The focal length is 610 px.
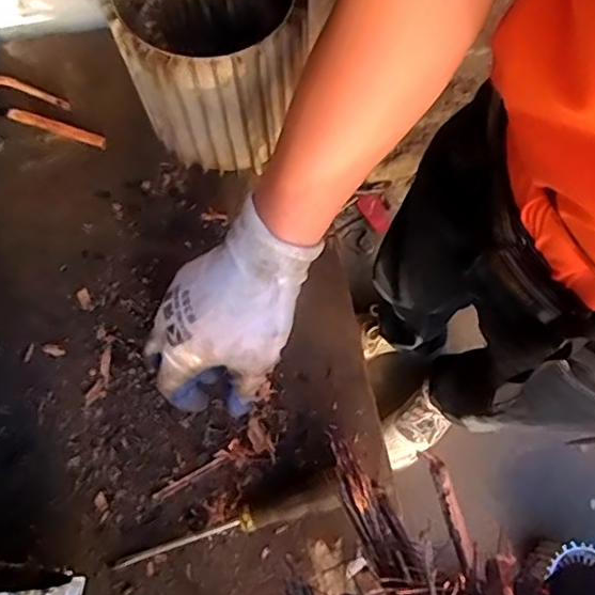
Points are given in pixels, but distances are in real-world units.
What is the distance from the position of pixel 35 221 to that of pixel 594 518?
1.188m

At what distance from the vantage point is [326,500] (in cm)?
44.7

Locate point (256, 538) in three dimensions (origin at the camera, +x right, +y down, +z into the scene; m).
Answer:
(-0.027, 0.175, 0.463)

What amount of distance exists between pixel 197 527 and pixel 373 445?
14.3 centimetres

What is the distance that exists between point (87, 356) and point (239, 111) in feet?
0.754

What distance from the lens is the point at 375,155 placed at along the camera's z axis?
0.382 metres

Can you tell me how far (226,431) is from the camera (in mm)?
494

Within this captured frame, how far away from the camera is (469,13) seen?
334 mm

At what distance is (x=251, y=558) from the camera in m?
0.459

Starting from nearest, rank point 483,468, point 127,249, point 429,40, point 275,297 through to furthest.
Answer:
point 429,40 < point 275,297 < point 127,249 < point 483,468

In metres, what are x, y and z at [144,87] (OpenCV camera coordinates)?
(-0.117, -0.165, 0.482)

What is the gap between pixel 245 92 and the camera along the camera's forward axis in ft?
1.462

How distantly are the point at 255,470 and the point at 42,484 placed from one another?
0.510 feet

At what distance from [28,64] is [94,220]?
0.552 ft

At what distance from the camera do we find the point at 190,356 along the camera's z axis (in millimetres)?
396

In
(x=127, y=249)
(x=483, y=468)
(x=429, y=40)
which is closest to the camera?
(x=429, y=40)

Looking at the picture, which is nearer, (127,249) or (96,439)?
(96,439)

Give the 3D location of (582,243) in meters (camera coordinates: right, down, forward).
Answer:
(0.173, -0.034, 0.355)

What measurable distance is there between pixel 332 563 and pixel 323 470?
6.7 centimetres

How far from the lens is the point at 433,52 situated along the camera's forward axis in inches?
13.66

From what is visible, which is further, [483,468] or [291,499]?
[483,468]

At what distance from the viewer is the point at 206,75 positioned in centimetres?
43.3

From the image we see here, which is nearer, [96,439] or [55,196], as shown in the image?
[96,439]
